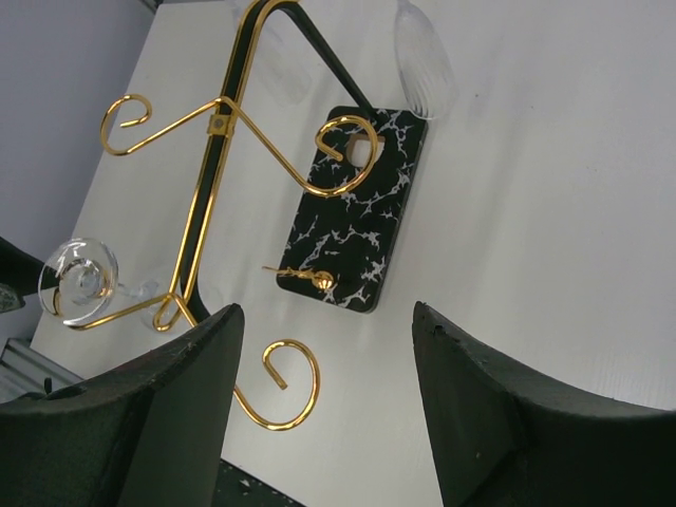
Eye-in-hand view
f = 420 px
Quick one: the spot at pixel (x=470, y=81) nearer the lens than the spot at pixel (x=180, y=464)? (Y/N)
N
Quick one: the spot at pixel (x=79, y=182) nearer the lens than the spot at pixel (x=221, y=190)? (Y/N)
N
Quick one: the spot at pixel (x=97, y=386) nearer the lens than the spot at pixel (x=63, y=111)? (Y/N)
Y
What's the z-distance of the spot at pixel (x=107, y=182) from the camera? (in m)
From the lens, the spot at pixel (x=107, y=182) is about 0.755 m away.
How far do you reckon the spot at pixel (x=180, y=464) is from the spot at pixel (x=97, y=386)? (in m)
The real-world distance between the spot at pixel (x=180, y=464) and the spot at pixel (x=97, y=386) is approximately 0.025 m.
